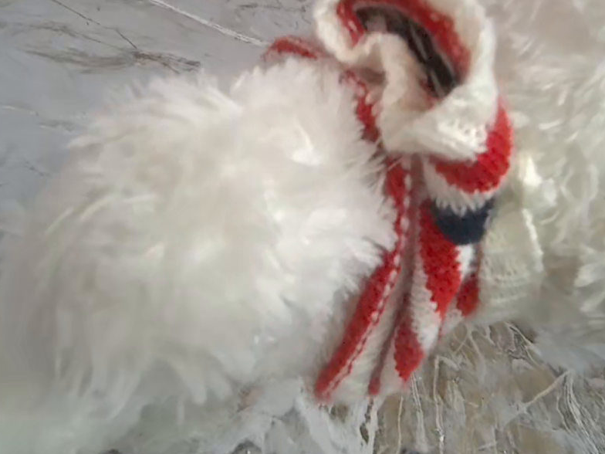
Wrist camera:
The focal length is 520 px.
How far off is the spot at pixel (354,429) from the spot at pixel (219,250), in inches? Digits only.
9.5

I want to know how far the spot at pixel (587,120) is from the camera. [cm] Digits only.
10.4

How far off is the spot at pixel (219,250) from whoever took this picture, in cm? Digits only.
8.6

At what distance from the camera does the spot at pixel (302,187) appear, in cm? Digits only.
9.8

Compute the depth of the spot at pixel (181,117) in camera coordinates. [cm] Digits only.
9.0

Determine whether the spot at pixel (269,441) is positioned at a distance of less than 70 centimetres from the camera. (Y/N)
Y.

